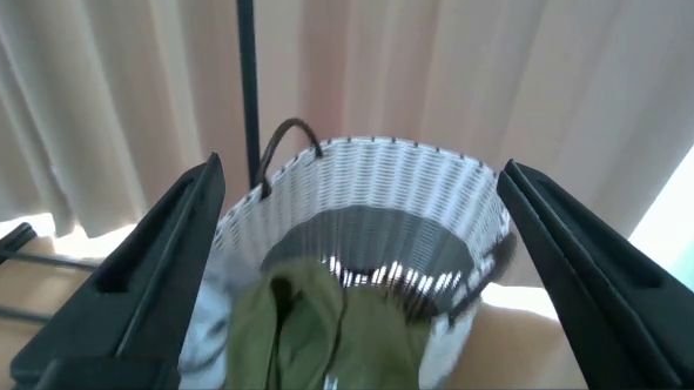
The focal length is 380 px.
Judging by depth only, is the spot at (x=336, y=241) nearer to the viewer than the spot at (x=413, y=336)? no
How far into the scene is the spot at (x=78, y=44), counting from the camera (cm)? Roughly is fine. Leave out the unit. 72
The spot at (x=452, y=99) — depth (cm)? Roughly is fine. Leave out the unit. 81
